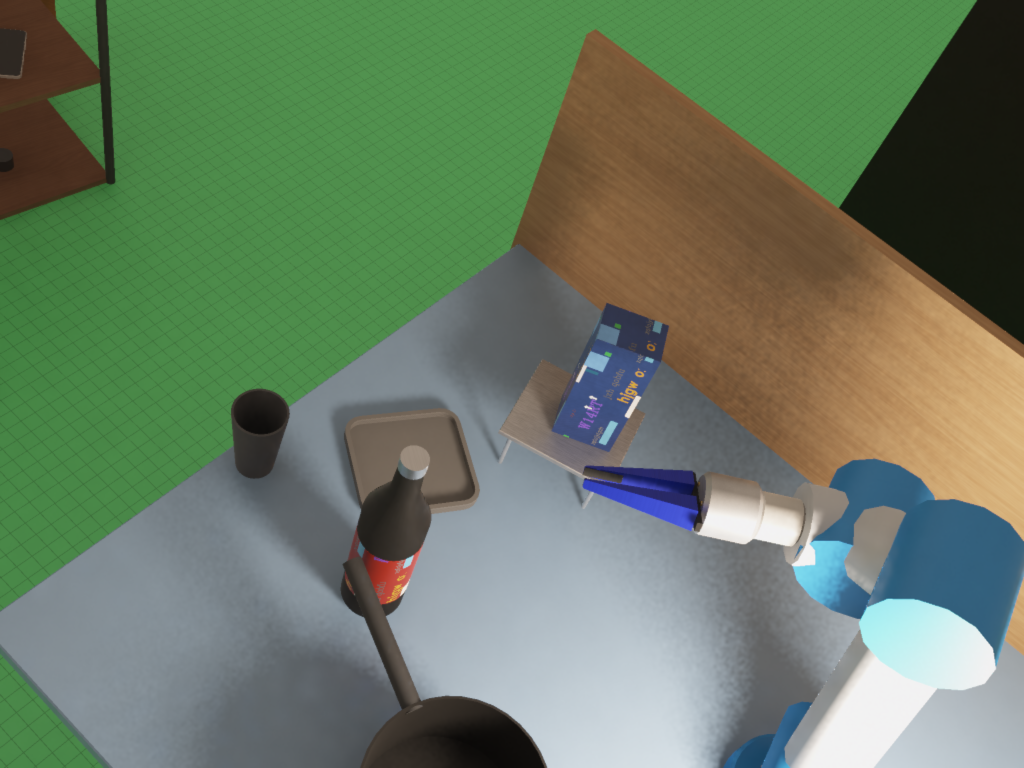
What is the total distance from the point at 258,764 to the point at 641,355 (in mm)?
618

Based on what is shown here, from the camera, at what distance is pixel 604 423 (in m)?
1.423

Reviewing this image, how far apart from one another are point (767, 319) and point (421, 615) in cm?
60.1

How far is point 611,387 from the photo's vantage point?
1.367m

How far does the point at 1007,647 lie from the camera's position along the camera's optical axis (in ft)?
5.049

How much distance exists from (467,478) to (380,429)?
13.3 centimetres

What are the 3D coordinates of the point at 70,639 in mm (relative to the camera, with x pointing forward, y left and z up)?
(1242, 485, -281)

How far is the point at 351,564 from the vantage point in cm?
121.8

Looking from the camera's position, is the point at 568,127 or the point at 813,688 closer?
the point at 813,688

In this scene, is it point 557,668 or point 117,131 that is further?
point 117,131

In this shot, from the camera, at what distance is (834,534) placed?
1.073 metres

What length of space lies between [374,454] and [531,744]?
452 mm

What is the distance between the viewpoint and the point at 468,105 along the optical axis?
10.202 feet

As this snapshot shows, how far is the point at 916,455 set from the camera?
1474 millimetres

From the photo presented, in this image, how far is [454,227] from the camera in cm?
282.6

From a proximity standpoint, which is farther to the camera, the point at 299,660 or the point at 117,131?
the point at 117,131

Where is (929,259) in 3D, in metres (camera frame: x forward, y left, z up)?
(2.405, -0.888, 0.265)
